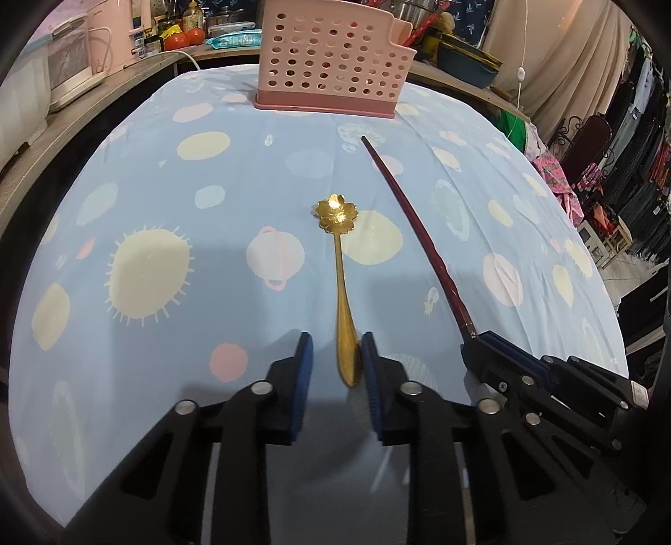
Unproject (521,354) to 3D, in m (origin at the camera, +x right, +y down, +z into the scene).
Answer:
(0.102, 0.045, 0.109)

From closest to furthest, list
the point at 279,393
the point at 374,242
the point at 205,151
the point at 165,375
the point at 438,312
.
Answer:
1. the point at 279,393
2. the point at 165,375
3. the point at 438,312
4. the point at 374,242
5. the point at 205,151

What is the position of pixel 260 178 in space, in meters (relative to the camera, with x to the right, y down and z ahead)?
(-0.059, -0.072, 0.184)

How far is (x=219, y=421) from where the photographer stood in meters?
0.065

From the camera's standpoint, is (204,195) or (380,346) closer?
(380,346)

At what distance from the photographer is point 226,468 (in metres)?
0.043

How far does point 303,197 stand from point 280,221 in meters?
0.029

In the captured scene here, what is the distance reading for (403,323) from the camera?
141mm

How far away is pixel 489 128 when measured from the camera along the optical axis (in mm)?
408

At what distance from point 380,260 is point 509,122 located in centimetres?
103.1

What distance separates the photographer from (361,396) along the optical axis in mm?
116

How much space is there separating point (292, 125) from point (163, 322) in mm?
223

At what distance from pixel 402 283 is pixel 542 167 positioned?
1.111 metres

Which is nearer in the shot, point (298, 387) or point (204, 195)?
point (298, 387)

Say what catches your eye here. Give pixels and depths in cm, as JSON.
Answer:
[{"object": "pink perforated plastic utensil holder", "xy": [331, 59], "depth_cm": 21.4}, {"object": "flower-shaped bowl", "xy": [337, 215], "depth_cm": 16.3}]

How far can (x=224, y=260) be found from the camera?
142mm

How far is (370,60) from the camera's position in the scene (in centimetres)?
22.2

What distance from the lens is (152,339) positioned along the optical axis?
0.356ft
